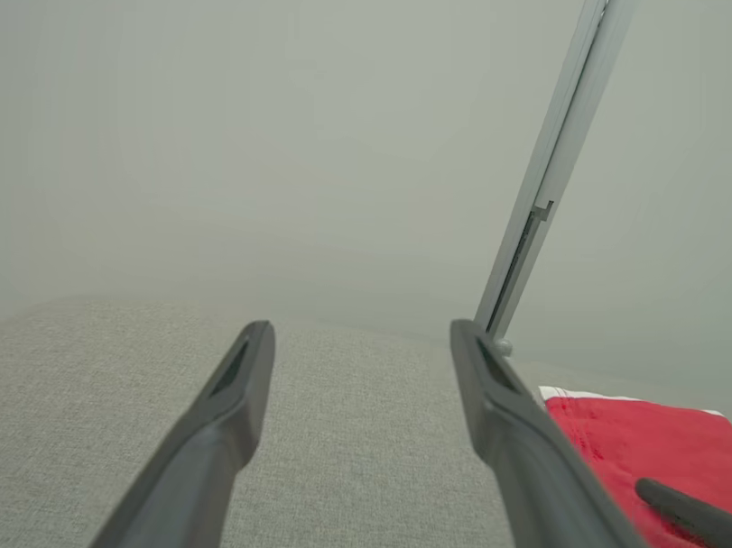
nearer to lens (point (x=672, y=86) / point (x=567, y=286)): point (x=672, y=86)
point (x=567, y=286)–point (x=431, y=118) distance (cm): 38
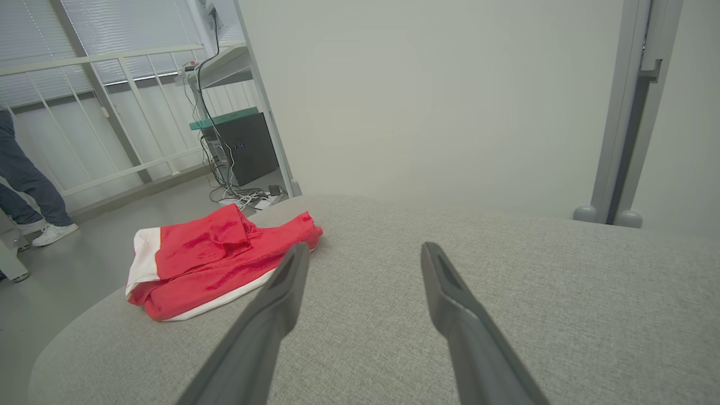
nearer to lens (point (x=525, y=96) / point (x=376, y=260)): point (x=376, y=260)
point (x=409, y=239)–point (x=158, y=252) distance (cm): 33
